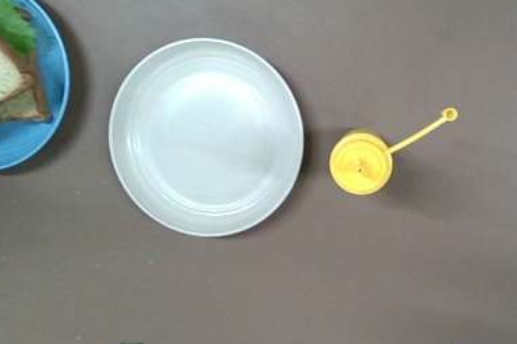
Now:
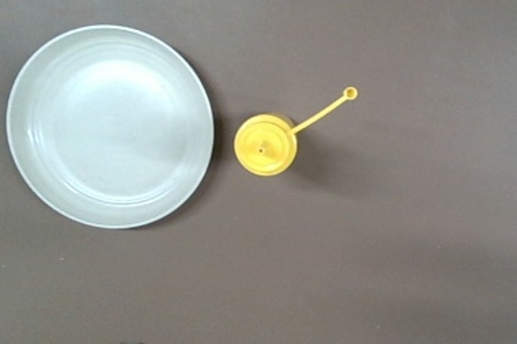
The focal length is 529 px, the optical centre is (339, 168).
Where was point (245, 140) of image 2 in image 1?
[342, 158]
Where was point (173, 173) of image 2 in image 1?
[261, 184]
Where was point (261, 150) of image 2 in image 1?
[360, 170]
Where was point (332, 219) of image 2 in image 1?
[417, 239]
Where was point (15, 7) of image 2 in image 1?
[122, 19]
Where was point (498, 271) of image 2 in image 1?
out of view
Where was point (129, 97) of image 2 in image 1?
[223, 108]
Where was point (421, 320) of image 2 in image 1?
out of view
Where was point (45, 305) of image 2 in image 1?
[133, 305]
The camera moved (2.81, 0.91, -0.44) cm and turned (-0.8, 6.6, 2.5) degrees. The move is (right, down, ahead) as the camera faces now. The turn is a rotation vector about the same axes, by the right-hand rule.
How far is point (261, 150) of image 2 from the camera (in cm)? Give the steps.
In image 1: (360, 170)
Lens distortion: small
Corrected for the turn = (360, 170) rotated by (0.8, -6.6, -2.5) degrees = (299, 163)
Parallax in x = 299 - 261 = 38 px
Pixels from centre = 299 - 339 = -40 px
Depth = (focal length * move right - pixels from centre * move ahead) / parallax = (529 * 2.81 - (-40) * (-0.44)) / 38 = (1486.49 - 17.6) / 38 = 1468.89 / 38 = 38.7 cm
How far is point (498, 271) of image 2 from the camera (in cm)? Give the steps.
In image 1: out of view, so can't triangulate
Depth ≈ 57.9 cm
